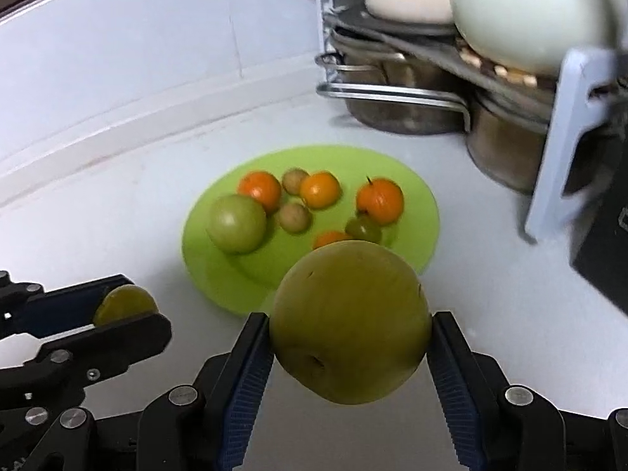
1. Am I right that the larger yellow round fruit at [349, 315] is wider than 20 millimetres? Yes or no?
yes
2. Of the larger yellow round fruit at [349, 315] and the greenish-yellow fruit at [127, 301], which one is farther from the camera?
the greenish-yellow fruit
